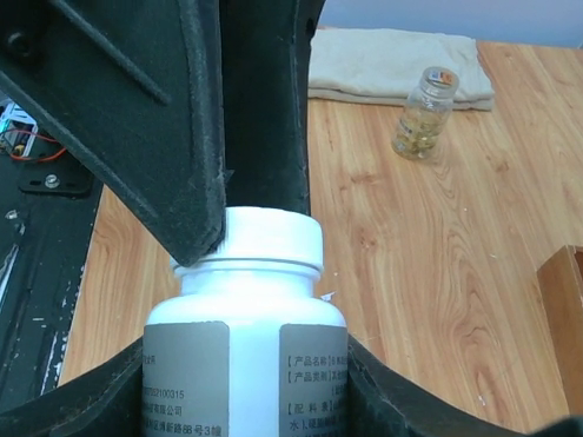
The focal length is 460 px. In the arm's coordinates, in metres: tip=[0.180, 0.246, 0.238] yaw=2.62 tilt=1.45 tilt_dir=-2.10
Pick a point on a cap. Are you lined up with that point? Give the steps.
Cap: pixel (264, 234)
Where the gripper would land if it went straight down: (249, 339)
Offset right in the picture ≈ -0.003 m
Offset up in the picture ≈ -0.003 m
Picture right, in the arm's axes = (cos(yaw), sin(yaw)) = (cos(2.62), sin(2.62)) = (-0.867, 0.498)
Picture up, in the arm's axes = (-sin(yaw), cos(yaw)) = (-0.498, -0.867)
Move = offset right × picture right + offset up × picture up = -0.003 × (-0.867, 0.498) + (-0.003) × (-0.498, -0.867) = (0.004, 0.001) m
Goal = tip + move = (0.180, 0.246) + (0.004, 0.001) = (0.184, 0.247) m
Length of the move = √(0.004² + 0.001²) = 0.004 m
Lined up (within 0.02 m)? 0.004 < 0.02, so yes
